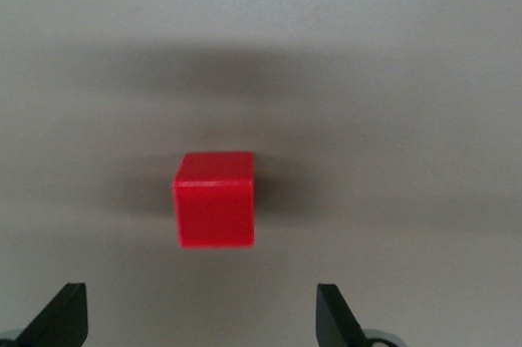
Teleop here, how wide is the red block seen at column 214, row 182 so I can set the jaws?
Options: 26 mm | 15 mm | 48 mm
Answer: 48 mm
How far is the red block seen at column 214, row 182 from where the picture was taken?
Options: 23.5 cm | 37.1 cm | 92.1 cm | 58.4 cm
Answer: 23.5 cm
